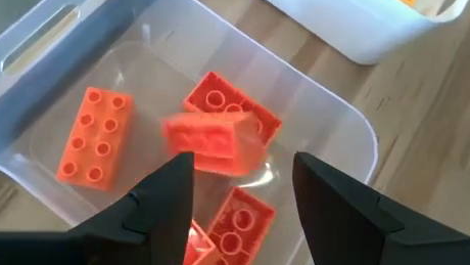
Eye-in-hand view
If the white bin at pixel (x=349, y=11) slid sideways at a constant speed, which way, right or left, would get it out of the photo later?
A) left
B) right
A)
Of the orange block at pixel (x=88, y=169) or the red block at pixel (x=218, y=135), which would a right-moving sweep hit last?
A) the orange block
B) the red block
B)
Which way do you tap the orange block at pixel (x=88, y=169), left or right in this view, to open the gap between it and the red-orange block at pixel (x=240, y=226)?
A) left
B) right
A)
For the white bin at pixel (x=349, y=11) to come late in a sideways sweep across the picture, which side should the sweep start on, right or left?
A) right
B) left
B)
